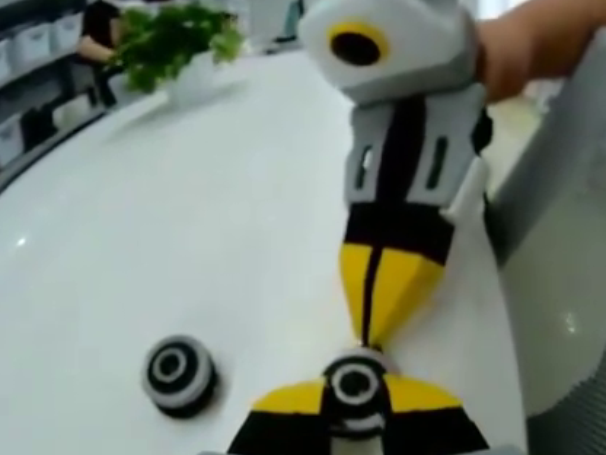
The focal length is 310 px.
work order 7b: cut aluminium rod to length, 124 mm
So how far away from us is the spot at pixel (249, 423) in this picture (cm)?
7.7 centimetres
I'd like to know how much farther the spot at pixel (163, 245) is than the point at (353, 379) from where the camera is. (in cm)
13.2 centimetres
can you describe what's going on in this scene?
a hand is holding a grey gripper with yellow and black tips over a white table, reaching toward a small round part with black and grey rings. another similar round part sits off to the left. there's a leafy plant further back, with a person and some shelves of bins blurred in the background.
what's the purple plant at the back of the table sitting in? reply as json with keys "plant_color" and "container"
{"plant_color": "green, not purple", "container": "white pot"}
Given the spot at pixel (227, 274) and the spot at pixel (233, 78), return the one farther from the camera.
the spot at pixel (233, 78)
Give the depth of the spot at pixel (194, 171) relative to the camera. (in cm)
36.4 centimetres
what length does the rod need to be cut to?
the rod needs to be cut to 124 mm.
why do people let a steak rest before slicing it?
resting helps the meat hold on to its juices when you cut it.
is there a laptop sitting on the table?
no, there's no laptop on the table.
